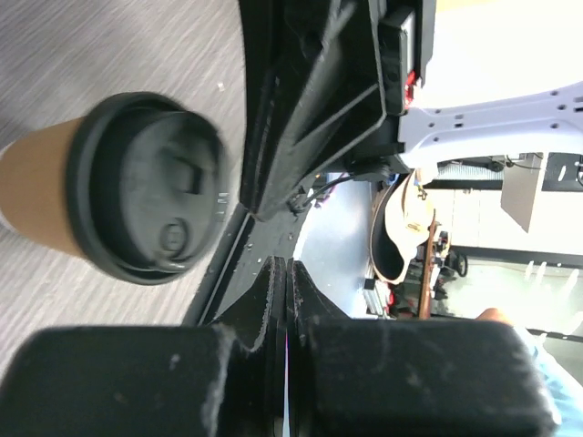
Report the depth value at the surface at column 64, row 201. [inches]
Approximately 5.2in

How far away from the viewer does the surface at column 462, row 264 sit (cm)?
Approximately 385.3cm

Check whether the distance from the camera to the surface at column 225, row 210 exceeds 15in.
No

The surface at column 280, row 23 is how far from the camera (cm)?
Approximately 13.1cm

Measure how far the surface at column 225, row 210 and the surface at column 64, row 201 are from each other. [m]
Approximately 0.072m

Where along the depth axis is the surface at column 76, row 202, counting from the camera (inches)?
Approximately 5.1in

